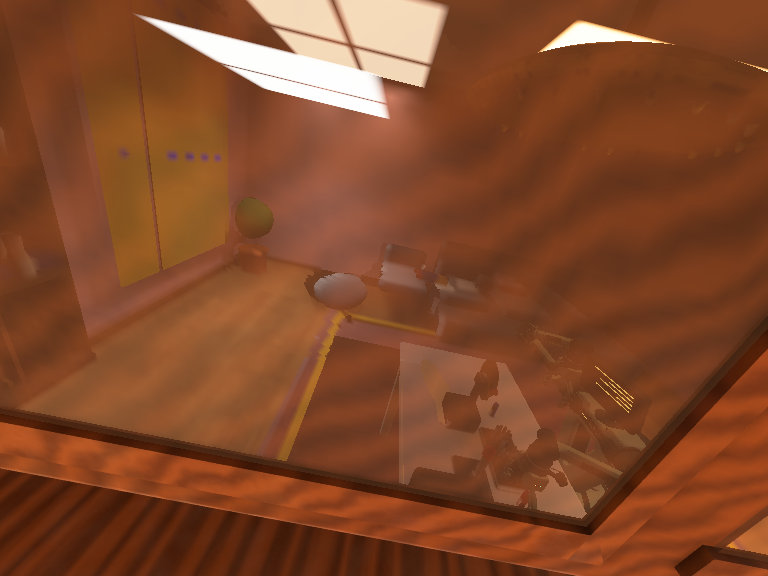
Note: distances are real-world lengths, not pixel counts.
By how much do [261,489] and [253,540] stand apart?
1.313ft

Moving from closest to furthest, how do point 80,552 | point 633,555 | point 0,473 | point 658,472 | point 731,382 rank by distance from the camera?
point 731,382 → point 658,472 → point 633,555 → point 80,552 → point 0,473

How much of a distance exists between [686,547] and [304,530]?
0.54m

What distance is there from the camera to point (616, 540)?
23.1 cm

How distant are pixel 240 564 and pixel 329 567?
0.480ft

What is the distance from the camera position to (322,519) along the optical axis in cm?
26.0

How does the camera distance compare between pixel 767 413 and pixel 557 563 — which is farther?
pixel 557 563

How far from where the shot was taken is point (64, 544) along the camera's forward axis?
1.431ft

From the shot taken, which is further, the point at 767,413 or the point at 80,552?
the point at 80,552

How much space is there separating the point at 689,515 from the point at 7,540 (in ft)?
2.88

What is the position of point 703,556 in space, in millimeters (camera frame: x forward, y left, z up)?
(242, -278, -233)

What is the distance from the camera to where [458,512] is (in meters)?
0.23

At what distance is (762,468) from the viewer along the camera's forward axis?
204 millimetres

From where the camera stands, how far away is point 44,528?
44.7cm

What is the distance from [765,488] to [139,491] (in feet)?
1.71

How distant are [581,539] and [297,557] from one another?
0.47 meters

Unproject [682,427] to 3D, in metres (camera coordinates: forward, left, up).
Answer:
(0.185, -0.198, -0.093)

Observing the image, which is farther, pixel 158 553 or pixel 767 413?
pixel 158 553

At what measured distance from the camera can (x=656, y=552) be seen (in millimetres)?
252

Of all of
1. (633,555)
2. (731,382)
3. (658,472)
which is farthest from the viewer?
(633,555)

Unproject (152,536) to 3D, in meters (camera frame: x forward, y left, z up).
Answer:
(0.466, 0.388, -0.416)

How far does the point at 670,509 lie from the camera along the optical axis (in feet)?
0.75

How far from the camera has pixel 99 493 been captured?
0.50 meters
